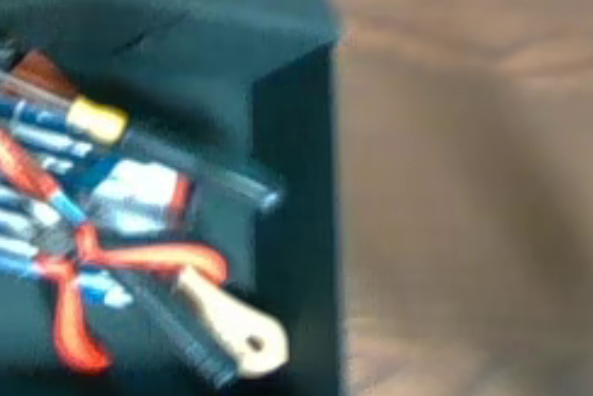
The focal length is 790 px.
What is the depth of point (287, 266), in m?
0.375
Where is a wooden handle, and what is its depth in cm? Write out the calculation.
Position in the image: (251, 334)
Opposite edges: (211, 282), (274, 368)
Apparent span = sqrt((274 - 211)**2 + (368 - 282)**2) = 107 px
Real span ~ 4.9 cm
Distance from the camera = focal length * real span / apparent span = 790 * 4.9 / 107 = 36.2 cm
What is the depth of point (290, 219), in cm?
37.8
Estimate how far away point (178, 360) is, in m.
0.376
